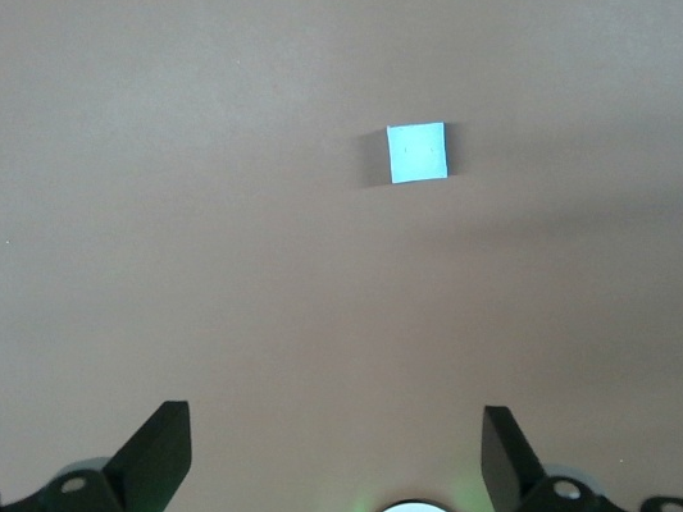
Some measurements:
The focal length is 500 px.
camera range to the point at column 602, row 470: 69 cm
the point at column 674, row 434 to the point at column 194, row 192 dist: 72 cm
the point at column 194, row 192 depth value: 63 cm
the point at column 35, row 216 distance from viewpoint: 65 cm
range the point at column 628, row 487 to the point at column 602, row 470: 5 cm
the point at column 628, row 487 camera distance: 69 cm
